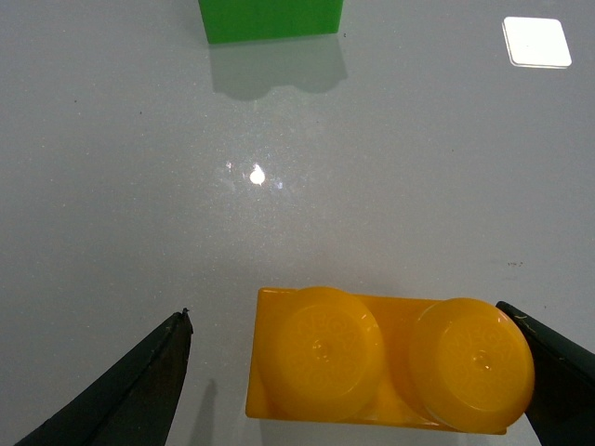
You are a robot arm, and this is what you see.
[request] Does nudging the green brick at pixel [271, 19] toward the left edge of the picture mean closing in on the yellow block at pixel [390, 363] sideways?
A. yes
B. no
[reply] B.
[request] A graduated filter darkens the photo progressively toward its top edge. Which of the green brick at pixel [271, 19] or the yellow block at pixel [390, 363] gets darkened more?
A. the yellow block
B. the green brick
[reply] B.
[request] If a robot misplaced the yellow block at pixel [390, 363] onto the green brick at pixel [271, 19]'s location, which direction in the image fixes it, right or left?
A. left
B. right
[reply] B.
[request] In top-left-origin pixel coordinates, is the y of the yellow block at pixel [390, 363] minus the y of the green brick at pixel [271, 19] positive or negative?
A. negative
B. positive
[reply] B.
